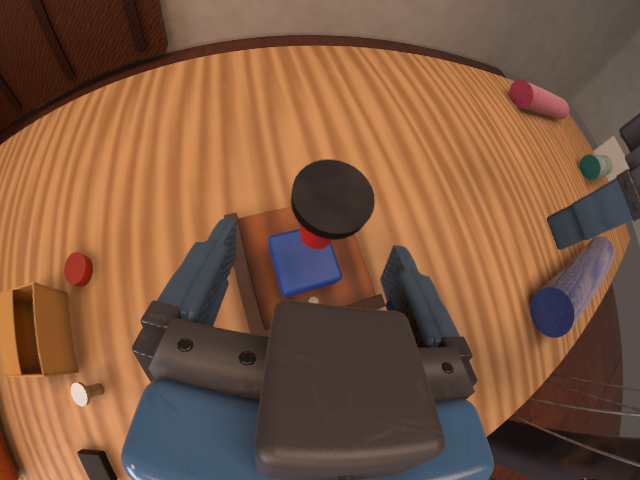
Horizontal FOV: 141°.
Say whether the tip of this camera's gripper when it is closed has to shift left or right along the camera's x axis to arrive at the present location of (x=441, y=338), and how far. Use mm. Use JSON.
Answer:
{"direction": "right", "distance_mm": 54}

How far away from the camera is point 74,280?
285 mm

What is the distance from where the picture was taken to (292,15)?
162.2cm

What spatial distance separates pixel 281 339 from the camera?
45 mm

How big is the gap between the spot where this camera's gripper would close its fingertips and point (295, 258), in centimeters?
17.6

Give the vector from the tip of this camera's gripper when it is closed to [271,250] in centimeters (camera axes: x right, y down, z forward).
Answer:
(-5.9, 0.6, 17.4)

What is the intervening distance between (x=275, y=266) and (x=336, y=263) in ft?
0.260

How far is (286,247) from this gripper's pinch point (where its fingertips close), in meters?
0.180

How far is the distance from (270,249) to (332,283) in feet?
0.310

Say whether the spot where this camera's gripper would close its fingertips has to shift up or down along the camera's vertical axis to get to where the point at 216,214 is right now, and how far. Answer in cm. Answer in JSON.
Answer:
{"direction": "up", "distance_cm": 4.8}

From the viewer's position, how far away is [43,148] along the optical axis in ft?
1.170

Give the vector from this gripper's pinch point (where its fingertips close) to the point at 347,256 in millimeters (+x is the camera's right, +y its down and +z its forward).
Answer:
(46, 18, 235)

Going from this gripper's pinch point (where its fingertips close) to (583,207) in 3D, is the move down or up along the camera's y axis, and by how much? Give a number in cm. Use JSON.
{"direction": "up", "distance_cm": 3.0}

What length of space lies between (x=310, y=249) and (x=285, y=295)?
0.068 meters

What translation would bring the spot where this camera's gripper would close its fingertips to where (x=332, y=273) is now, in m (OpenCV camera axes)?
(0.020, 0.036, 0.175)

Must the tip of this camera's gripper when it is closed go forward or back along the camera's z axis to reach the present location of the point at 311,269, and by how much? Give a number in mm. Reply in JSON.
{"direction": "forward", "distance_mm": 172}

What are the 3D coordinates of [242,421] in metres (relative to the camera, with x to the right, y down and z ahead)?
(-0.017, 0.040, 0.046)

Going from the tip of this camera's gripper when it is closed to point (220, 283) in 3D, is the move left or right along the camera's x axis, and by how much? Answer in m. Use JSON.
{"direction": "left", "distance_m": 0.047}

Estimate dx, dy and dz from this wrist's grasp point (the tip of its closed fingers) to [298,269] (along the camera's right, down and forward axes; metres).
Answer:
(-0.023, 0.030, 0.169)

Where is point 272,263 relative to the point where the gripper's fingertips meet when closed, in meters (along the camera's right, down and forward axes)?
(-0.064, 0.027, 0.211)
